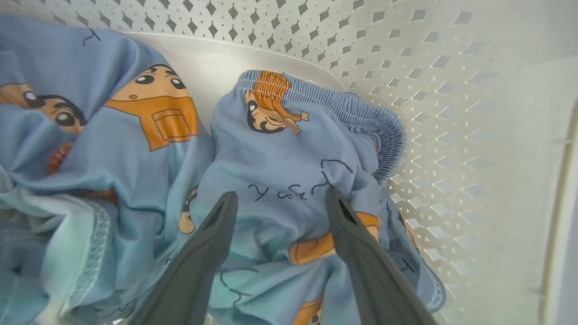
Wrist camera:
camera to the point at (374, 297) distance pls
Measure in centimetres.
6.3 centimetres
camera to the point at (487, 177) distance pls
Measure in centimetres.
21.5 centimetres
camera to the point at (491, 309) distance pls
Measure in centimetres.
22.9 centimetres
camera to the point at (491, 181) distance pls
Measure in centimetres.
21.8 centimetres
